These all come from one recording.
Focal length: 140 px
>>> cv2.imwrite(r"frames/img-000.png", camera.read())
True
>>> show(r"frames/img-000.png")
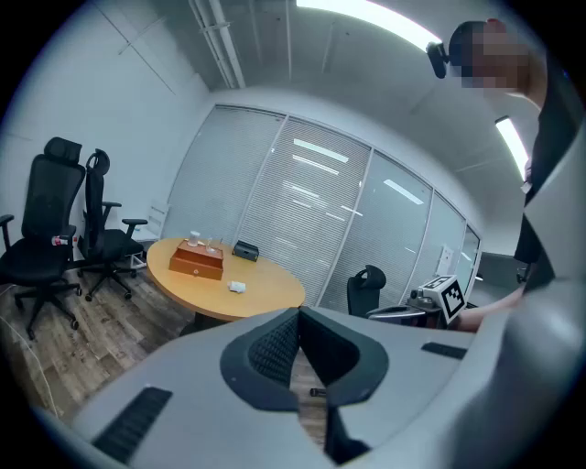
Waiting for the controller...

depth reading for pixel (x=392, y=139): 137 cm
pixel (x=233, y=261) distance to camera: 90 cm
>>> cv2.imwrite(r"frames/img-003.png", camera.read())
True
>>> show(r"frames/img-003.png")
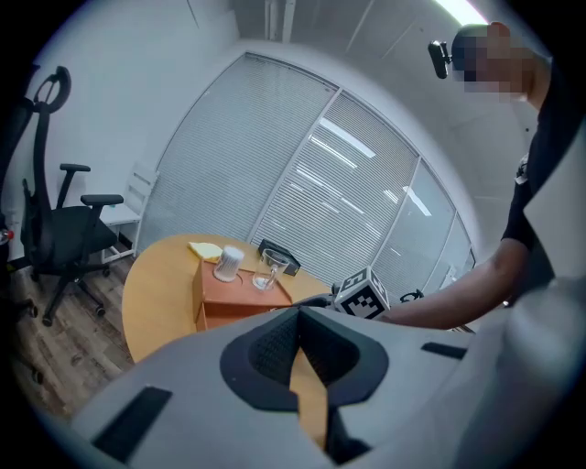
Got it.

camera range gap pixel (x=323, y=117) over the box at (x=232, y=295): 68 cm
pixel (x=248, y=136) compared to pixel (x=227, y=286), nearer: pixel (x=227, y=286)
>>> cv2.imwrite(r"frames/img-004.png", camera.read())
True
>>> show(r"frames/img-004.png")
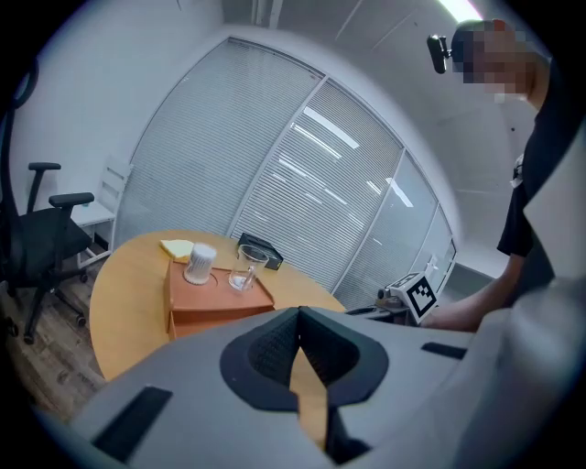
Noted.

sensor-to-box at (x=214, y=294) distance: 26 cm
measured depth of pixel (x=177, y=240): 43 cm
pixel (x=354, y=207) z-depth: 114 cm
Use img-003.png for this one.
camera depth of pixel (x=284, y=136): 96 cm
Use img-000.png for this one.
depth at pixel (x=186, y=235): 140 cm
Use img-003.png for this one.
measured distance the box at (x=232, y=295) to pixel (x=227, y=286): 3 cm
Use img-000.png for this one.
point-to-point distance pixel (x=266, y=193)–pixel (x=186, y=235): 109 cm
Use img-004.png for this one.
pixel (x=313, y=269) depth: 118 cm
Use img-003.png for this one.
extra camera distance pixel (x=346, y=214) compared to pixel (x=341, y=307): 91 cm
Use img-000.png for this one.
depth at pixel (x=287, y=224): 140 cm
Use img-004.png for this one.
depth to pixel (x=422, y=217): 141 cm
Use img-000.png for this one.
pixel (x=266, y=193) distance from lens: 139 cm
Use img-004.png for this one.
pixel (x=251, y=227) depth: 99 cm
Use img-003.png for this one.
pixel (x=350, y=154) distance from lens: 102 cm
